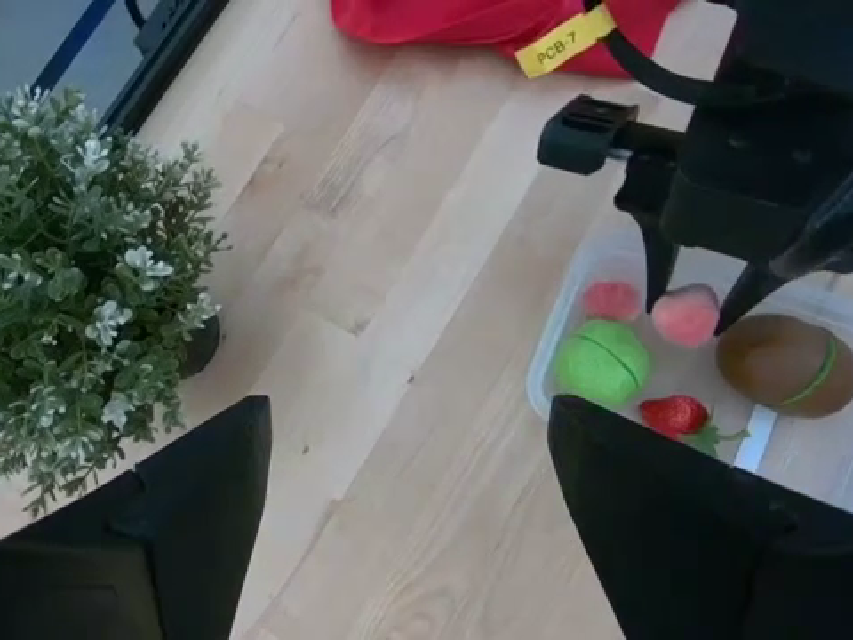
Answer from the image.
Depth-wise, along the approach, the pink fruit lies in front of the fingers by 7.5in.
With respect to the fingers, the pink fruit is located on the right.
